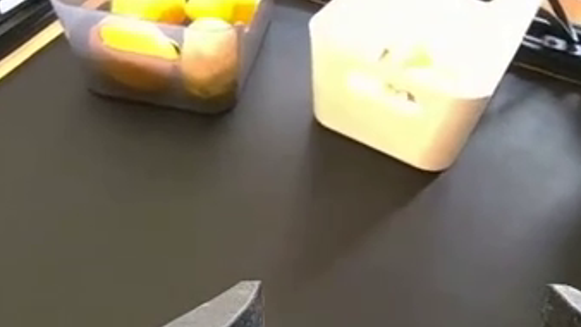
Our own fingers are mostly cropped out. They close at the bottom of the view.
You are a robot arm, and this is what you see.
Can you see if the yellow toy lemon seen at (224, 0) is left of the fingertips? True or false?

true

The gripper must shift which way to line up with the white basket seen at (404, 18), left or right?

right

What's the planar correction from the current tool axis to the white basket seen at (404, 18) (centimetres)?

Right: 5 centimetres, then up: 5 centimetres.

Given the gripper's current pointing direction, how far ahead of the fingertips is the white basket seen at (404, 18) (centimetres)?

Roughly 43 centimetres.

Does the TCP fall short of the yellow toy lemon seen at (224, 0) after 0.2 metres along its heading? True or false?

true

